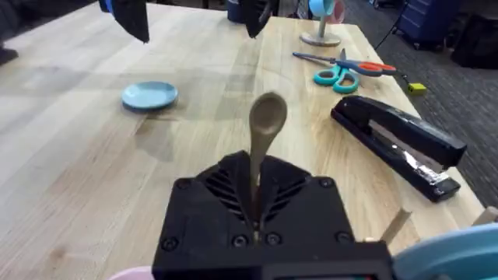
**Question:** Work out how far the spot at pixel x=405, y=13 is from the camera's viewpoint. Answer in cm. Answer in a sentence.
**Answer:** The z-distance from the camera to the spot at pixel x=405, y=13 is 363.0 centimeters.

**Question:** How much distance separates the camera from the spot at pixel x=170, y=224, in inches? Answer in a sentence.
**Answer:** The camera sees the spot at pixel x=170, y=224 at a depth of 4.6 inches.

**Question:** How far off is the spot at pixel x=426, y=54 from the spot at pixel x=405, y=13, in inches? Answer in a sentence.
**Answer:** The direct distance between the spot at pixel x=405, y=13 and the spot at pixel x=426, y=54 works out to 28.3 inches.

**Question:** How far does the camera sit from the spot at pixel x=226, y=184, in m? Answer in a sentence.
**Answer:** The camera is separated from the spot at pixel x=226, y=184 by 0.151 meters.

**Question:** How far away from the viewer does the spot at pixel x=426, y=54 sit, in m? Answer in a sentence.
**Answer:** The z-distance from the camera to the spot at pixel x=426, y=54 is 3.282 meters.

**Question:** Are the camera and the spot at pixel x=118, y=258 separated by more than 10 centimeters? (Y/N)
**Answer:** Y

